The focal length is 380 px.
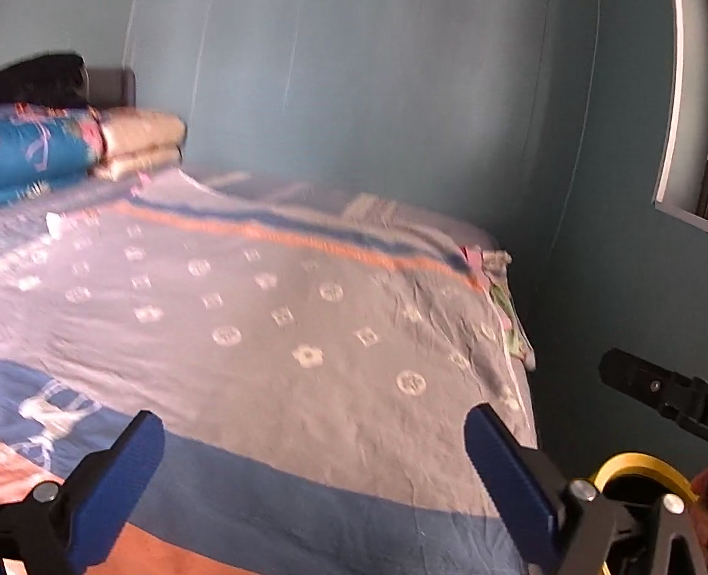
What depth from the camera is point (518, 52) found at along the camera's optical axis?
4.570ft

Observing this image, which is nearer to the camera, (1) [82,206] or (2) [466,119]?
(1) [82,206]

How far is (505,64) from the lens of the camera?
4.710 feet

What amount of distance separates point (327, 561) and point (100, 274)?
66.6cm

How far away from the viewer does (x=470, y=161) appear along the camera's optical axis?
5.433ft

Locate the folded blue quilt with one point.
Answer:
(19, 154)

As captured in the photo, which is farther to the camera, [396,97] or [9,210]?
[396,97]

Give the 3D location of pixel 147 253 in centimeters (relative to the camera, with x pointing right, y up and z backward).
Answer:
(-45.1, 7.9, -73.8)

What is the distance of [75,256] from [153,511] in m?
0.655

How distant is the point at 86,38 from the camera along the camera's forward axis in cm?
149.5

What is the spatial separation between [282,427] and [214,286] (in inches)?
14.46

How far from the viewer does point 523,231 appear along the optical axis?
1.696m

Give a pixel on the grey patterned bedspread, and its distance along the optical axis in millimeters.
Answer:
(252, 319), 617 millimeters

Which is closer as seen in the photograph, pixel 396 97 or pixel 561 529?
pixel 561 529

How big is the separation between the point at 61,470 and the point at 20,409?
0.119 meters

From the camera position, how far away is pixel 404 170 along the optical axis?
69.16 inches

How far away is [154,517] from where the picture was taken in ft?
0.854

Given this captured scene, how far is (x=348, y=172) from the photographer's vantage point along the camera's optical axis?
6.002ft

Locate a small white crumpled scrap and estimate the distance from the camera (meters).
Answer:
[53,225], 0.746 meters

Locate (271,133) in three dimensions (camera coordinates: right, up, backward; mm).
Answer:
(-422, 820, -1848)
